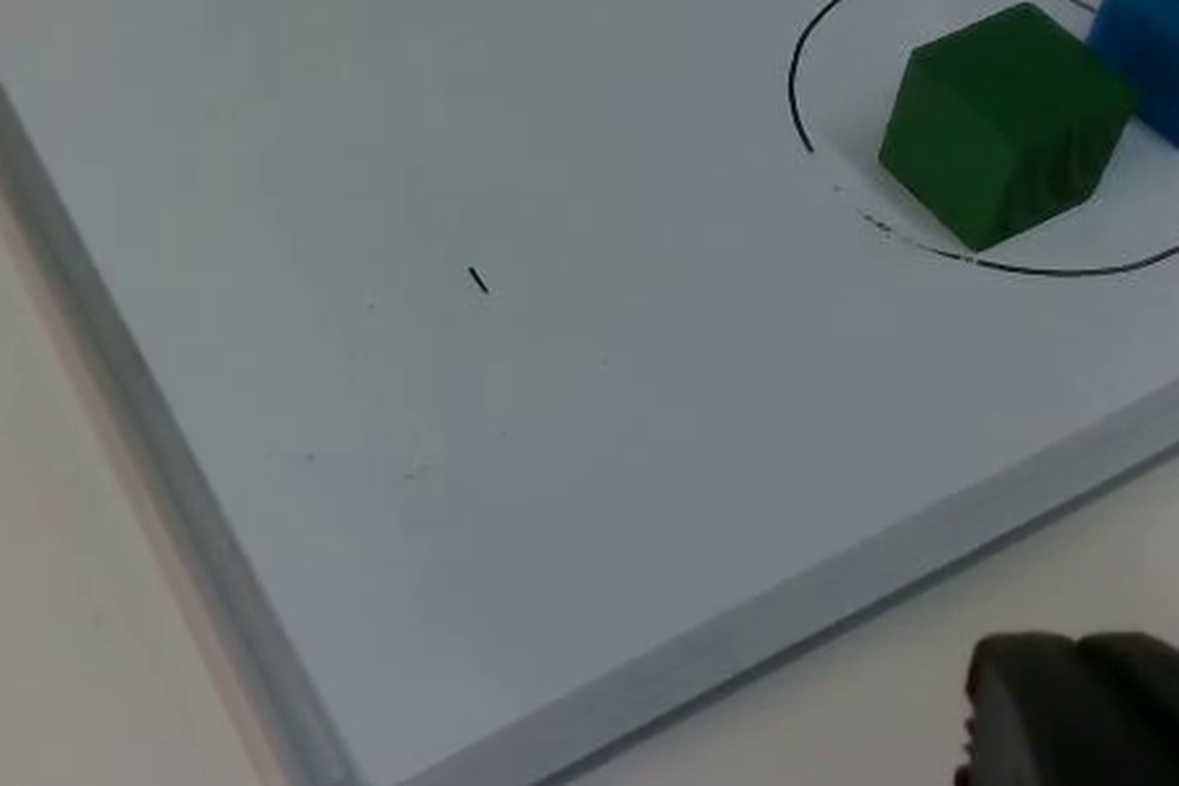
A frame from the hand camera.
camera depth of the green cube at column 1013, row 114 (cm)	47.7
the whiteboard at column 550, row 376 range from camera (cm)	48.2
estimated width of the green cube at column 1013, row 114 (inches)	3.0
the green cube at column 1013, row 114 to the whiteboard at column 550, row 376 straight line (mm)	160
